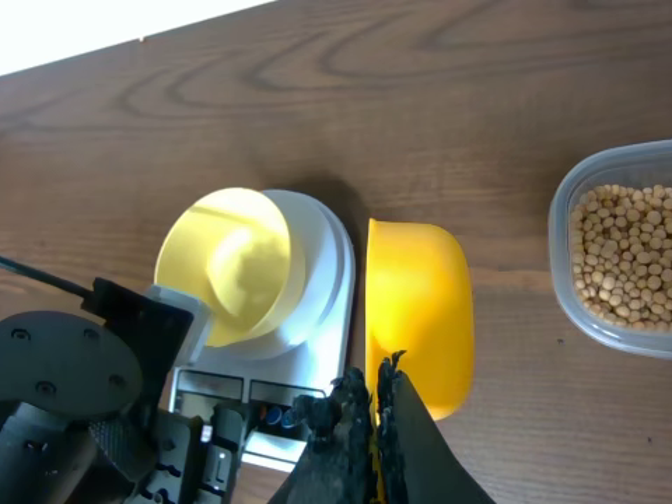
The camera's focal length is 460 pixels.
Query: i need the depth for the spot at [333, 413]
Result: 2.9 in
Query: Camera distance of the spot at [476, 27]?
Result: 16.0 in
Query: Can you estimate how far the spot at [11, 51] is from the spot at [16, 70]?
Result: 2.0 in
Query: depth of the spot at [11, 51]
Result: 26.5 in
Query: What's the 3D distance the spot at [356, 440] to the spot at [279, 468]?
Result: 12.1 in
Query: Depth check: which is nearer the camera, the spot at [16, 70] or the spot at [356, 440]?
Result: the spot at [356, 440]
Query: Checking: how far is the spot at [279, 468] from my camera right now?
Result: 13.5 in
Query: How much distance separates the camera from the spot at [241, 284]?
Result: 14.8 in
